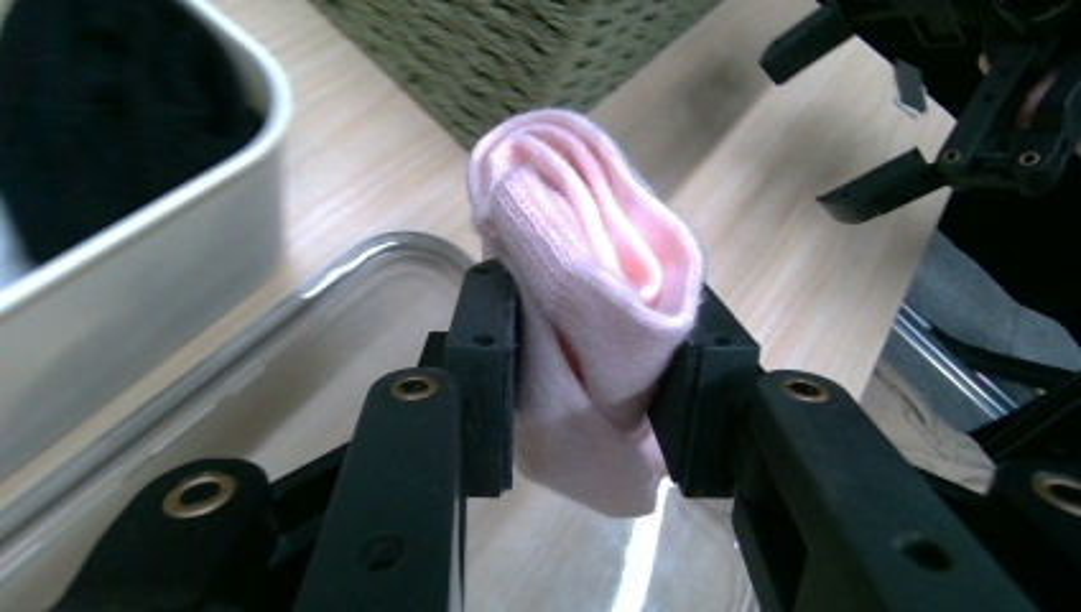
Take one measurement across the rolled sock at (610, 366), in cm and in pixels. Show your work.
True size ≈ 7.5 cm
Edge pixels: (565, 110), (636, 515)
Size in the image = √((636 − 565)² + (515 − 110)²) = 411 px
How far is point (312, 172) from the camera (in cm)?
21.9
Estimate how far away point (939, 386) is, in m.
1.258
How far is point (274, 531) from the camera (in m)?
0.061
